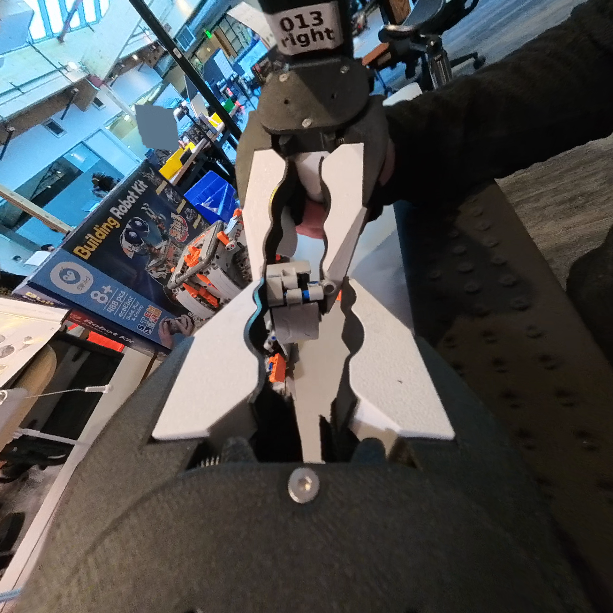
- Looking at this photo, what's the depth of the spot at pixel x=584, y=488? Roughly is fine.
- About 12 cm from the camera.
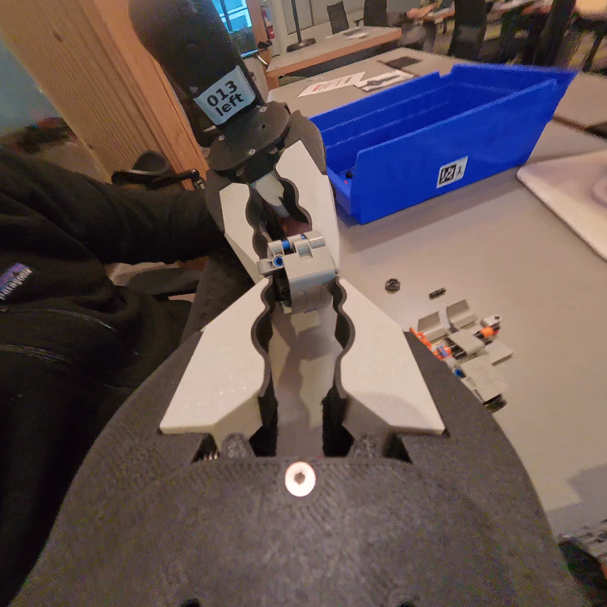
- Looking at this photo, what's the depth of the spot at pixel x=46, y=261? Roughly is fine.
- About 24 cm from the camera.
